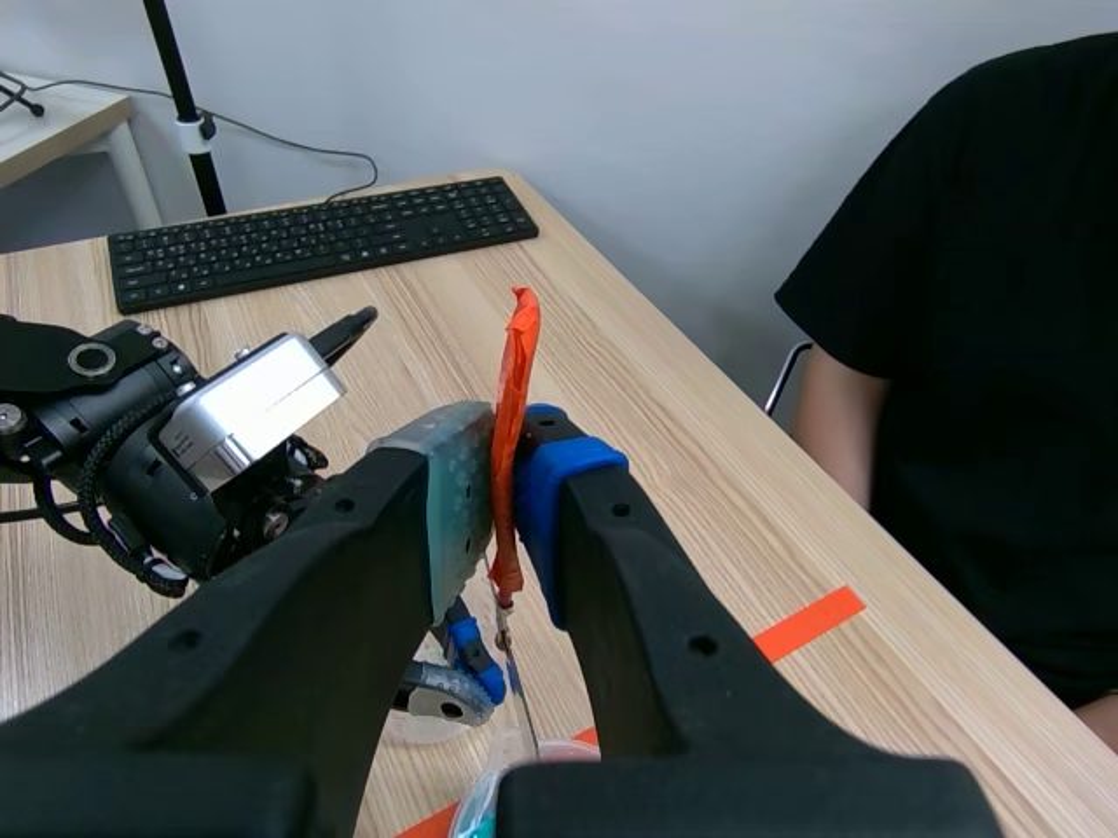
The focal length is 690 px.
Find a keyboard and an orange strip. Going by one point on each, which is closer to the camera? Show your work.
Keyboard: at (219, 257), depth ≈ 65.9 cm
Orange strip: at (828, 611), depth ≈ 46.6 cm
Comparison: 46.6 < 65.9
Closer to the camera: orange strip
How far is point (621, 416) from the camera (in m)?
0.581
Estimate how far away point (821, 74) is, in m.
0.728
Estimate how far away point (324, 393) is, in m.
0.208
